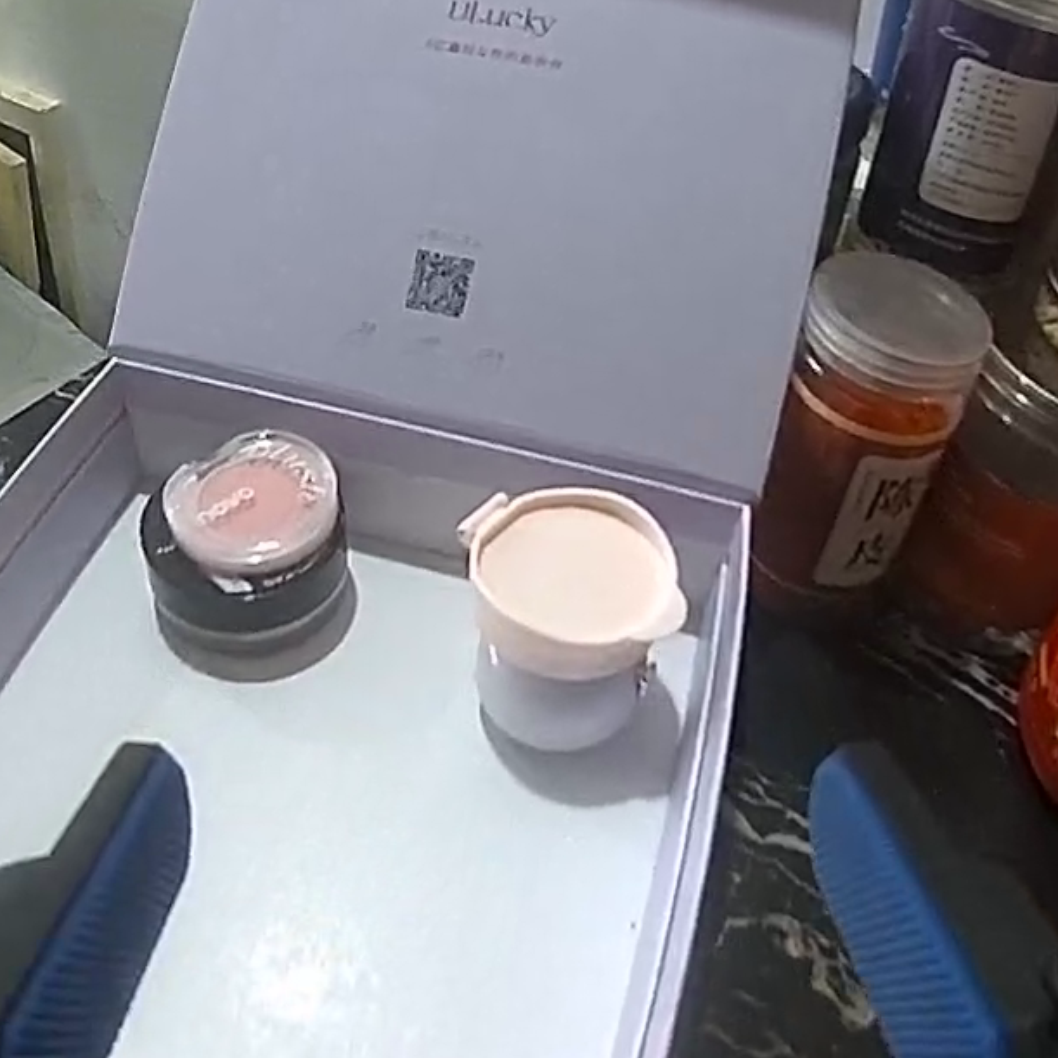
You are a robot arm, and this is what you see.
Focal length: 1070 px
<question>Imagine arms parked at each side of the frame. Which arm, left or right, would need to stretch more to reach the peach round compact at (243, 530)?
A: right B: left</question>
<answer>A</answer>
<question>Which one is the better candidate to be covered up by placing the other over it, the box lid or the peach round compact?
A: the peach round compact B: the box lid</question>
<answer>A</answer>
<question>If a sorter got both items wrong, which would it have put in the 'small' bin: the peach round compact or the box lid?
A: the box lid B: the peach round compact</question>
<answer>A</answer>
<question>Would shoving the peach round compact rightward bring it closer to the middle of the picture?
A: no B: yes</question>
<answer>B</answer>
